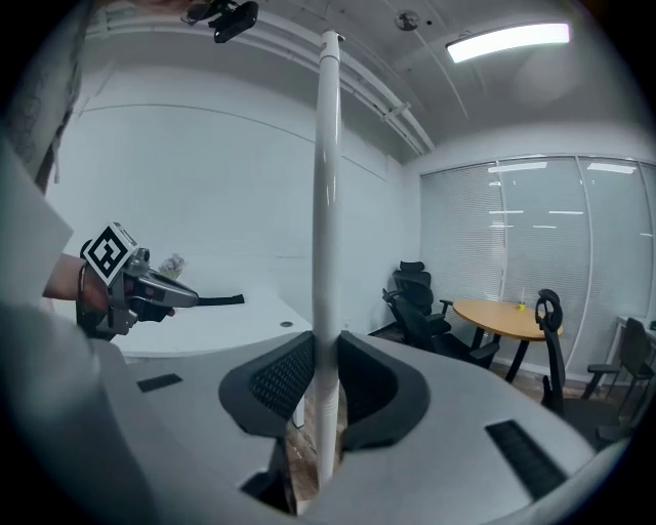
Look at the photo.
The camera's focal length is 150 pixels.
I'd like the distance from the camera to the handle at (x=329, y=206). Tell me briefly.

I'd estimate 0.3 feet.

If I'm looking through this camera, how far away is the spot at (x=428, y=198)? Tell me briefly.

Roughly 6.2 feet.

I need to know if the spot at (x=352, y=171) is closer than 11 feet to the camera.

Yes

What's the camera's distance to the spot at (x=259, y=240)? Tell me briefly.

Looks like 3.5 feet.

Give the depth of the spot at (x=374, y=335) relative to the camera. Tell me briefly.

Roughly 6.5 feet from the viewpoint.

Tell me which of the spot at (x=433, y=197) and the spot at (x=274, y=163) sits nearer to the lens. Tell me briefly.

Going with the spot at (x=274, y=163).

